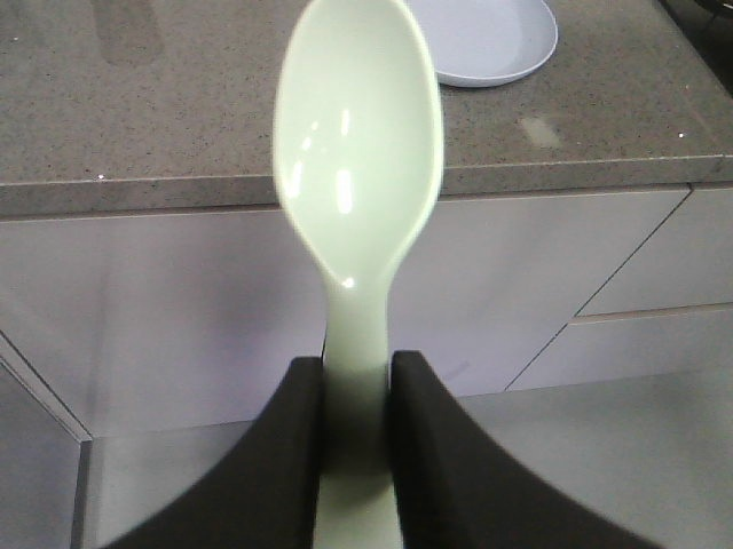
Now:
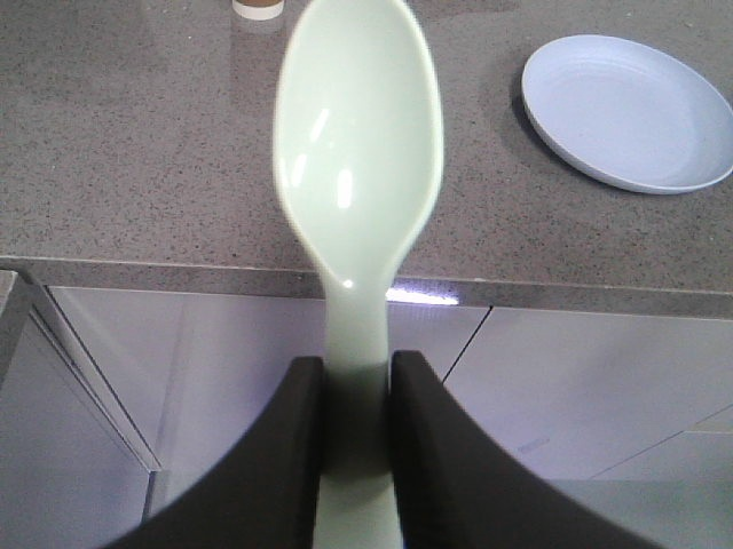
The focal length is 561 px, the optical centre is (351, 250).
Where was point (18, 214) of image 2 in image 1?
out of view
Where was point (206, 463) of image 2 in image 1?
[134, 422]
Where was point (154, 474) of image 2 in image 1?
[86, 444]
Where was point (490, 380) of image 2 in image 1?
hidden
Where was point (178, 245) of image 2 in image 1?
[30, 167]
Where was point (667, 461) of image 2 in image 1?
[565, 359]
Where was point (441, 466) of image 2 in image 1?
on the gripper
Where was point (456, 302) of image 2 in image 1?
hidden
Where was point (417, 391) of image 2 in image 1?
on the gripper
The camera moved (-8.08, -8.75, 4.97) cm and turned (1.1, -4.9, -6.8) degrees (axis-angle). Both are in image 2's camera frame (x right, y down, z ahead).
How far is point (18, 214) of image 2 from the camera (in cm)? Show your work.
Same point in image 1: out of view, so can't triangulate
Depth ≈ 45.7 cm
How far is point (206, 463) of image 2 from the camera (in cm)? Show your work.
Same point in image 1: (134, 422)
Lens distortion: small
With the camera's turn undone = (134, 422) rotated by (-1.1, 4.9, 6.8) degrees = (168, 405)
Parallax in y = 405 − 463 = -58 px
Pixels from centre = 405 − 250 = 155 px
Depth = (focal length × move down − pixels from centre × move ahead) ÷ parallax = (561 × (-8.75) − 155 × 4.97) ÷ (-58) = (-4908.75 − 770.35) ÷ (-58) = -5679.1 ÷ (-58) = 97.9 cm
